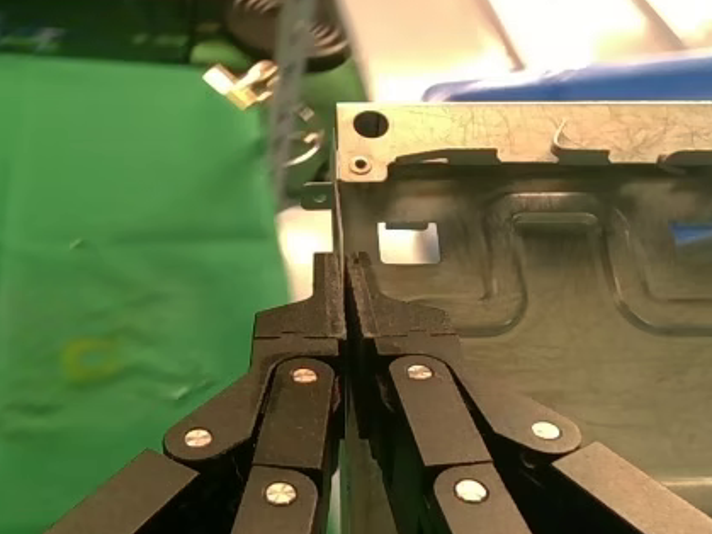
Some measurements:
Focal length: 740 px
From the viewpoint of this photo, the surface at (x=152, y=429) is 574 mm away.
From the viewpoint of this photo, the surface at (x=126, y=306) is 643 mm away.
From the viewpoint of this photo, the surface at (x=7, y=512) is 502 mm away.
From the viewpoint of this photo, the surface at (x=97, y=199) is 718 mm away.
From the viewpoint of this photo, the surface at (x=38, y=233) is 670 mm away.
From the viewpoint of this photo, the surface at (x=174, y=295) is 666 mm away.
